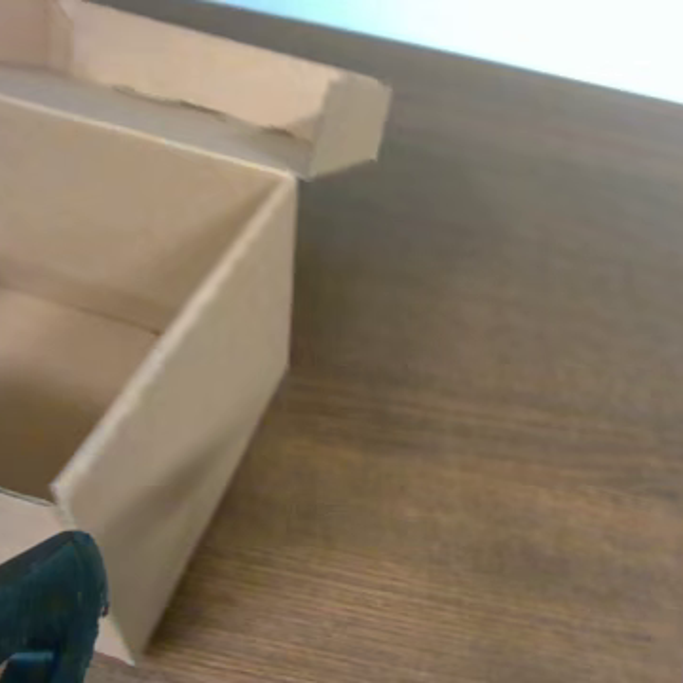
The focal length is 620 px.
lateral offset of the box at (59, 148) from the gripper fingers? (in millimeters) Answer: left 127 mm
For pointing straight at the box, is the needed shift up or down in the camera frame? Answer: up
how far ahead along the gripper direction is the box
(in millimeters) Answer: ~159 mm
